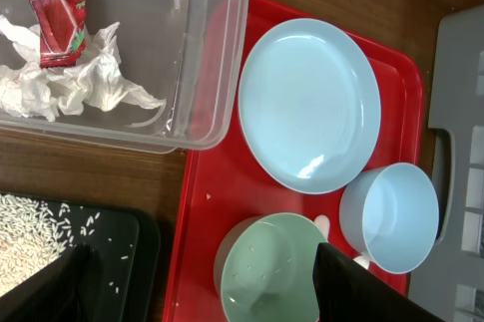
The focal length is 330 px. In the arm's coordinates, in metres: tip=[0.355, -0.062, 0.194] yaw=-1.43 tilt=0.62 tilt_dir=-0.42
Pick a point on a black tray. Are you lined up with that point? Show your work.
Black tray: pixel (126, 225)
Where the gripper would land if lowered vertically: (124, 196)
Gap right in the picture ≈ 0.001 m
Gap up in the picture ≈ -0.025 m
Picture right, in the arm's axes = (cos(yaw), sin(yaw)) = (cos(-1.43), sin(-1.43)) = (0.140, -0.990)
Picture up, in the arm's axes = (-sin(yaw), cos(yaw)) = (0.990, 0.140)
Move = gap right × picture right + gap up × picture up = 0.001 × (0.140, -0.990) + (-0.025) × (0.990, 0.140) = (-0.025, -0.004) m
New position = tip + move = (0.355, -0.062) + (-0.025, -0.004) = (0.330, -0.066) m
Distance to move = √((-0.025)² + (-0.004)²) = 0.025 m
Lined up (within 0.02 m)? 0.025 ≥ 0.02, so no
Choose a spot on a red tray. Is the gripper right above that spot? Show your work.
Red tray: pixel (231, 193)
Where the gripper would land if lowered vertically: (124, 196)
Gap right in the picture ≈ 0.103 m
Gap up in the picture ≈ 0.000 m
Picture right, in the arm's axes = (cos(yaw), sin(yaw)) = (cos(-1.43), sin(-1.43)) = (0.140, -0.990)
Picture up, in the arm's axes = (-sin(yaw), cos(yaw)) = (0.990, 0.140)
Move = gap right × picture right + gap up × picture up = 0.103 × (0.140, -0.990) + 0.000 × (0.990, 0.140) = (0.014, -0.102) m
New position = tip + move = (0.355, -0.062) + (0.014, -0.102) = (0.369, -0.164) m
Distance to move = √(0.014² + (-0.102)²) = 0.103 m
Lined up (within 0.02 m)? 0.103 ≥ 0.02, so no
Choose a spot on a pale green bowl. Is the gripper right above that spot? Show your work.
Pale green bowl: pixel (265, 255)
Where the gripper would land if lowered vertically: (124, 196)
Gap right in the picture ≈ 0.141 m
Gap up in the picture ≈ -0.064 m
Picture right, in the arm's axes = (cos(yaw), sin(yaw)) = (cos(-1.43), sin(-1.43)) = (0.140, -0.990)
Picture up, in the arm's axes = (-sin(yaw), cos(yaw)) = (0.990, 0.140)
Move = gap right × picture right + gap up × picture up = 0.141 × (0.140, -0.990) + (-0.064) × (0.990, 0.140) = (-0.044, -0.149) m
New position = tip + move = (0.355, -0.062) + (-0.044, -0.149) = (0.311, -0.211) m
Distance to move = √((-0.044)² + (-0.149)²) = 0.155 m
Lined up (within 0.02 m)? 0.155 ≥ 0.02, so no
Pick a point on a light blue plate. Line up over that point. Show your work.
Light blue plate: pixel (308, 89)
Where the gripper would land if lowered vertically: (124, 196)
Gap right in the picture ≈ 0.196 m
Gap up in the picture ≈ 0.113 m
Picture right, in the arm's axes = (cos(yaw), sin(yaw)) = (cos(-1.43), sin(-1.43)) = (0.140, -0.990)
Picture up, in the arm's axes = (-sin(yaw), cos(yaw)) = (0.990, 0.140)
Move = gap right × picture right + gap up × picture up = 0.196 × (0.140, -0.990) + 0.113 × (0.990, 0.140) = (0.139, -0.178) m
New position = tip + move = (0.355, -0.062) + (0.139, -0.178) = (0.494, -0.240) m
Distance to move = √(0.139² + (-0.178)²) = 0.226 m
Lined up before the move (within 0.02 m)? 0.226 ≥ 0.02, so no
